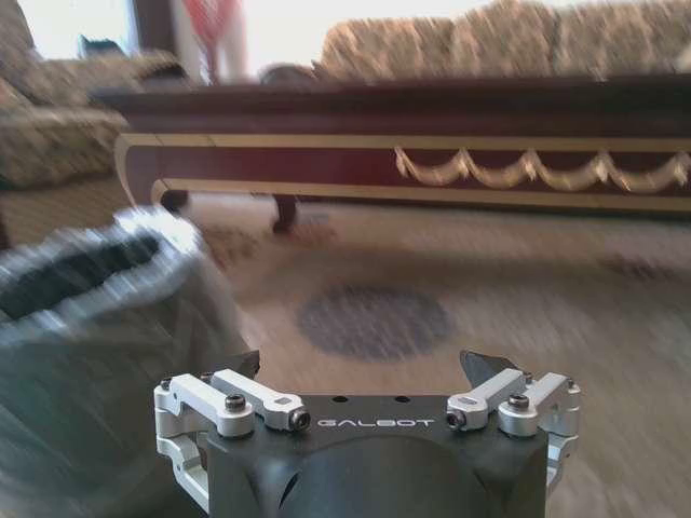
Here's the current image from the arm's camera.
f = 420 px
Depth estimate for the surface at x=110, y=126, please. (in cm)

129.4 centimeters

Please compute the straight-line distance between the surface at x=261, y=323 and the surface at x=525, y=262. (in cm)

83.5 centimeters

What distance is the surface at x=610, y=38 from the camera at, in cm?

201.8 centimeters

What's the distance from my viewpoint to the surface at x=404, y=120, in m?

0.719 meters

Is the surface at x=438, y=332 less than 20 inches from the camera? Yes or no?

no

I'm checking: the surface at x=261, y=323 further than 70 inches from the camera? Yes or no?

no

